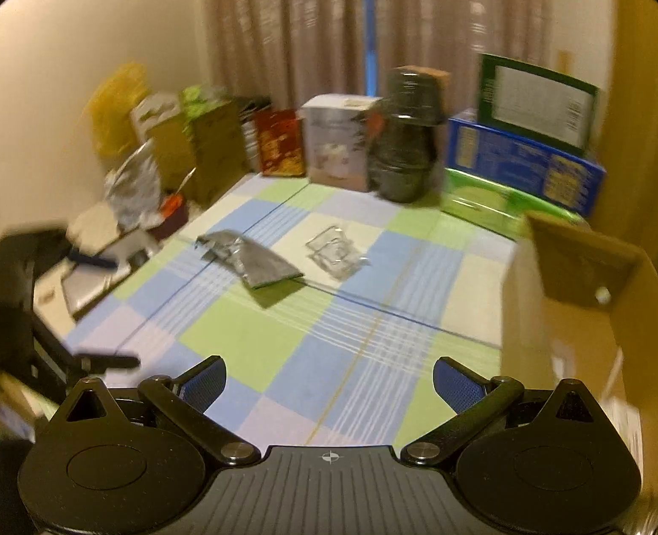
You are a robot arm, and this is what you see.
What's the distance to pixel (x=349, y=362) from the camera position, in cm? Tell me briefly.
The camera is separated from pixel (x=349, y=362) by 35.4cm.

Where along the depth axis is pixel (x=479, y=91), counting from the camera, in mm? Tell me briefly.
Seen from the camera, pixel (x=479, y=91) lies at a depth of 416mm.

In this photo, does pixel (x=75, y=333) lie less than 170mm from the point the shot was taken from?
no

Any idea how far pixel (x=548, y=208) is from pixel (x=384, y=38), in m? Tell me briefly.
In the real scene, pixel (x=548, y=208) and pixel (x=384, y=38) are separated by 1.247m, point to point.

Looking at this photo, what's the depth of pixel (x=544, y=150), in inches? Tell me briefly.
The camera is separated from pixel (x=544, y=150) by 15.6in.

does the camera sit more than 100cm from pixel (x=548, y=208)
no

